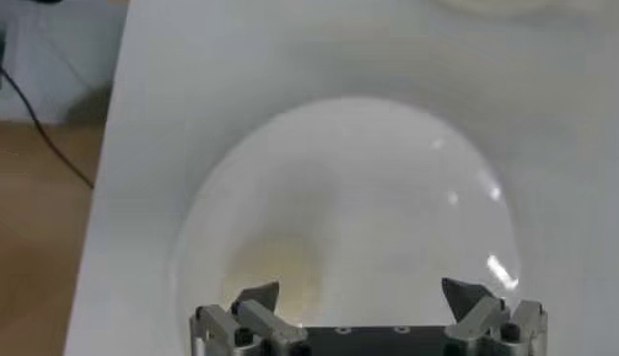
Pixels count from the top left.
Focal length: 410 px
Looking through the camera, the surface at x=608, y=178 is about 41.8 cm away.
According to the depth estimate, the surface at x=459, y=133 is 38.6 cm from the camera.
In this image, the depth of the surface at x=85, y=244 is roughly 32.9 cm.
